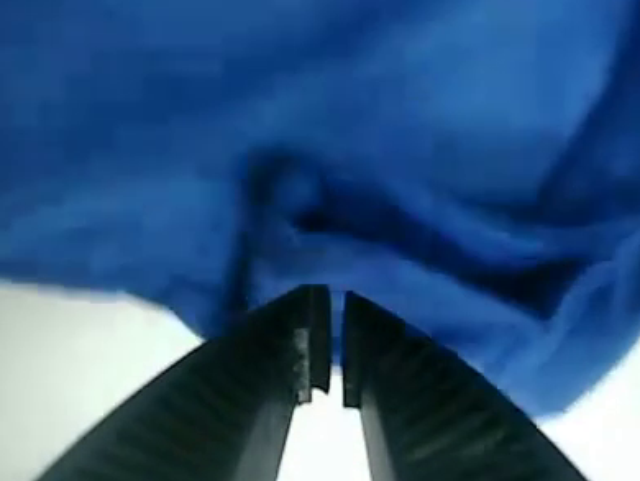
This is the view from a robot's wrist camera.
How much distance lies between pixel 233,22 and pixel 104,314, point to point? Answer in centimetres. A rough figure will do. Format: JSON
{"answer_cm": 8}

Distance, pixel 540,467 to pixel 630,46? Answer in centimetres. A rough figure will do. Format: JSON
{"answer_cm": 9}

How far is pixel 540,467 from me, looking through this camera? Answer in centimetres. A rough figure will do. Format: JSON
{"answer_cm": 9}

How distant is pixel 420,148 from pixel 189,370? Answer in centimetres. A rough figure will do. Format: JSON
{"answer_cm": 7}

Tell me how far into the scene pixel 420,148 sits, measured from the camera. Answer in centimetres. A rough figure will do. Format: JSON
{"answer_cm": 15}

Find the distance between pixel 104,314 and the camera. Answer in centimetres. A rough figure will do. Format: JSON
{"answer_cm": 18}

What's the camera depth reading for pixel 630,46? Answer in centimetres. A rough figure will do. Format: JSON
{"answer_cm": 14}

